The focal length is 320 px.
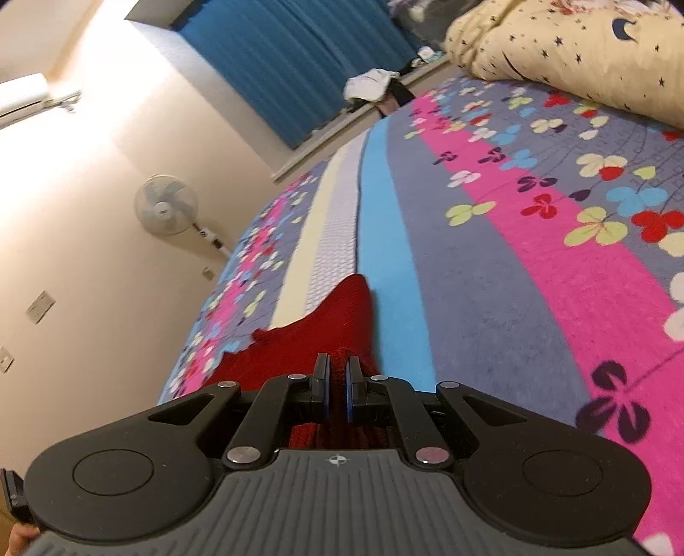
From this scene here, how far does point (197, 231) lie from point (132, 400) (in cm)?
128.8

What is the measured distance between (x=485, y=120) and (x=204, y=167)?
1.899m

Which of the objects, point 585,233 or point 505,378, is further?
point 585,233

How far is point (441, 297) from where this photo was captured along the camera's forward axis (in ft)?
1.145

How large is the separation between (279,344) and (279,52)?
250.8cm

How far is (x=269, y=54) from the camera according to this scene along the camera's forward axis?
6.622 feet

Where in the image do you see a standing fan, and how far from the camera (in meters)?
(166, 209), 1.809 meters

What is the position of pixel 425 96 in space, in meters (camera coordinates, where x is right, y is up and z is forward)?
(0.381, 0.833, 1.194)

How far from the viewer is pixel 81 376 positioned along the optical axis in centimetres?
113.4

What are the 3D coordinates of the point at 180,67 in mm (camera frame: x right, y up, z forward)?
(-1105, 1525, 1641)

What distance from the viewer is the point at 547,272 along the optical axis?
10.53 inches

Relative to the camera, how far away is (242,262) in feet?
3.638

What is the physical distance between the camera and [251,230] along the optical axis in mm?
1415

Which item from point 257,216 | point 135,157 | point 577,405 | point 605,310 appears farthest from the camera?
point 135,157

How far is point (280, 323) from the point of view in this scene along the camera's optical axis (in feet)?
1.884

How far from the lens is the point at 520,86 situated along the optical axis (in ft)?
2.121

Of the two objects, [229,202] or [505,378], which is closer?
[505,378]

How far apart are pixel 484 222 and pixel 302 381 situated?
1.231 ft

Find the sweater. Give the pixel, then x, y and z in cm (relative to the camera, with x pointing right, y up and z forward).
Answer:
(316, 333), at (-2.8, -6.0, 40.7)
